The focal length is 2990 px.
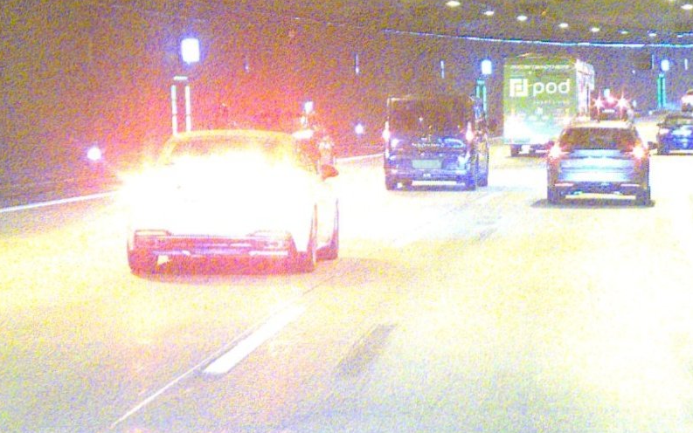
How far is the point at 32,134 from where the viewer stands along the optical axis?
55.4m

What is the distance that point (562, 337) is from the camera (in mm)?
20683

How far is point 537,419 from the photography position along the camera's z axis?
15130 millimetres

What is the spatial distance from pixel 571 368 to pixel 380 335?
2916 mm

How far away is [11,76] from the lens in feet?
177

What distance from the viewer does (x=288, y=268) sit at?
29.9 meters

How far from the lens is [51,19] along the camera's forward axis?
57.3m

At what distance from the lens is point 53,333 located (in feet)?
68.5

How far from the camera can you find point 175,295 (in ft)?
82.7

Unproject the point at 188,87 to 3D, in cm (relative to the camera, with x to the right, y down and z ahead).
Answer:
(-373, -302, 7092)

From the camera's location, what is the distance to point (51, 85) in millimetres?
56974

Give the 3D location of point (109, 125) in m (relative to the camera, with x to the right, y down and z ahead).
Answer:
(-4.89, -1.89, 62.32)

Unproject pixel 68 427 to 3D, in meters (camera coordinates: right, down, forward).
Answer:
(-1.33, 1.01, 14.51)
